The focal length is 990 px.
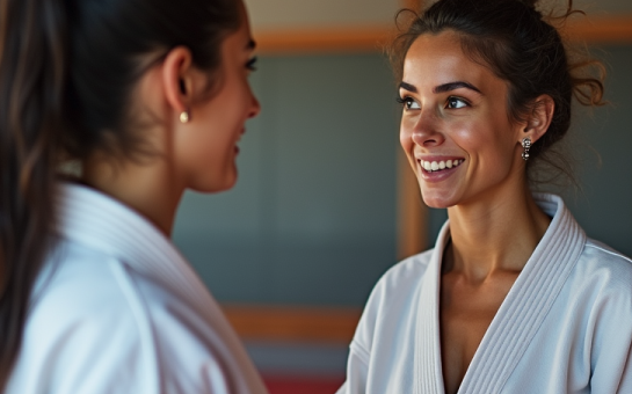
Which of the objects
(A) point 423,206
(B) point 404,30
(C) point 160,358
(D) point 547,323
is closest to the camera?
(C) point 160,358

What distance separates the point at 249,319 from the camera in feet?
18.8

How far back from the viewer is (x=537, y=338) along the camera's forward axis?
1.69 meters

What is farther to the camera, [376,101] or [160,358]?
[376,101]

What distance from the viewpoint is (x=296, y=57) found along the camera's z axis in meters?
5.64

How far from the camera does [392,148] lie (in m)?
5.50

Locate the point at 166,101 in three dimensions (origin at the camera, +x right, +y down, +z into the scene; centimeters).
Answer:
(-17, -11, 110)

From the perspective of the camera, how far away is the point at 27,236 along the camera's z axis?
1.04m

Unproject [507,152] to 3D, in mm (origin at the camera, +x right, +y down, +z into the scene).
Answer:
(358, -84, 1859)

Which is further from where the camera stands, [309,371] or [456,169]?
[309,371]

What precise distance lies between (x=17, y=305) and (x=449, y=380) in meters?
1.00

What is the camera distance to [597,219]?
525cm

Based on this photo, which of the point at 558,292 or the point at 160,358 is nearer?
the point at 160,358

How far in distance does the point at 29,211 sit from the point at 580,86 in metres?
1.30

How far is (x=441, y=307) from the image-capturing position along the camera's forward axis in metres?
1.90

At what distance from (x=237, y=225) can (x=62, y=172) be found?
15.1ft

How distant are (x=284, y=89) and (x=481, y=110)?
385 cm

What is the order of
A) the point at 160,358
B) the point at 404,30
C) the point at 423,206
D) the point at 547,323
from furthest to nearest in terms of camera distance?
the point at 423,206, the point at 404,30, the point at 547,323, the point at 160,358

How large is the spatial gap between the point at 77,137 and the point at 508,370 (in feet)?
3.00

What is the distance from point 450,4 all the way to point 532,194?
0.40 metres

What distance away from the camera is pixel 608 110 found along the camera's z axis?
15.7 feet

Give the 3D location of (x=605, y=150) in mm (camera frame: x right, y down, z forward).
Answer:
(1511, -245, 5177)

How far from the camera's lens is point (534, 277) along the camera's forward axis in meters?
1.74
